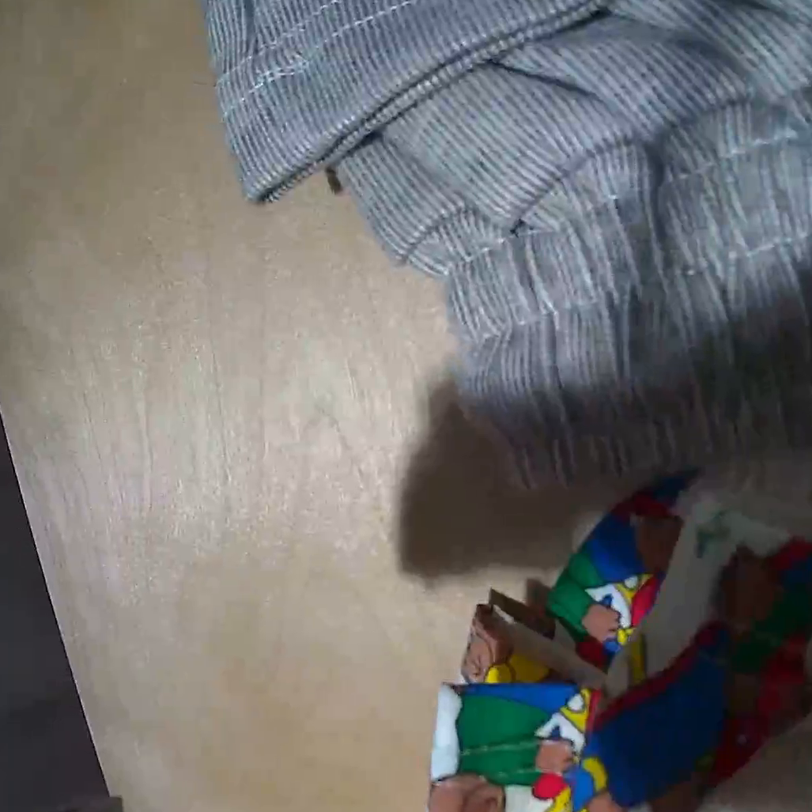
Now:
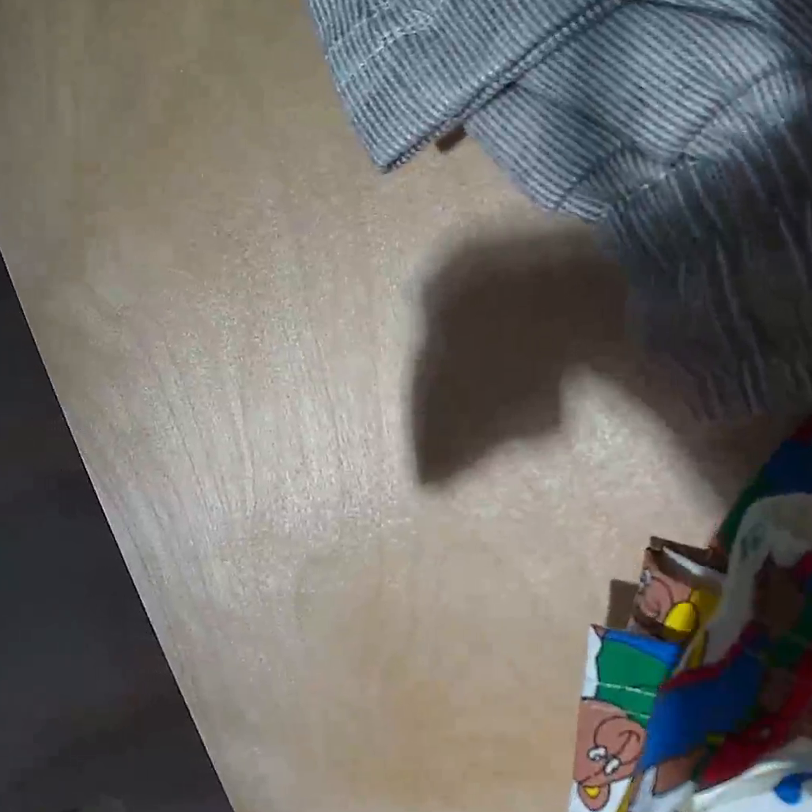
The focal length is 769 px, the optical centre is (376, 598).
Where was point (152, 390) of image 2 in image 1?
[71, 380]
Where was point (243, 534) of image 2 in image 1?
[138, 533]
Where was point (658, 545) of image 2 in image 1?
[491, 600]
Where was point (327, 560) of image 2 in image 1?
[208, 569]
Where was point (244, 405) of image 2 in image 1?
[148, 407]
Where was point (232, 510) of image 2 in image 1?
[130, 507]
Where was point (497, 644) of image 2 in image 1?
[349, 676]
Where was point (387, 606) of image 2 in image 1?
[256, 623]
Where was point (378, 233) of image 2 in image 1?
[273, 262]
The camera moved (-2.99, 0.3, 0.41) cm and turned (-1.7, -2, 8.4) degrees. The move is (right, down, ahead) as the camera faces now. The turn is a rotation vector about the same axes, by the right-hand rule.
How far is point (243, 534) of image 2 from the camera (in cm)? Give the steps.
In image 1: (138, 533)
Lens distortion: small
Corrected for the turn = (138, 533) rotated by (1.7, 2, -8.4) degrees = (158, 544)
Shift in x = 158 - 243 = -85 px
Pixels from centre = 158 - 376 = -218 px
Depth = (focal length * move right - pixels from centre * move ahead) / shift = (769 * (-2.99) - (-218) * 0.41) / (-85) = (-2299.31 - (-89.38)) / (-85) = -2209.93 / (-85) = 26.0 cm
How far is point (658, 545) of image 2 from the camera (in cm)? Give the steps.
In image 1: (491, 600)
Lens distortion: small
Corrected for the turn = (491, 600) rotated by (1.7, 2, -8.4) degrees = (516, 558)
Shift in x = 516 - 658 = -142 px
Pixels from centre = 516 - 376 = 140 px
Depth = (focal length * move right - pixels from centre * move ahead) / shift = (769 * (-2.99) - 140 * 0.41) / (-142) = (-2299.31 - 57.4) / (-142) = -2356.71 / (-142) = 16.6 cm
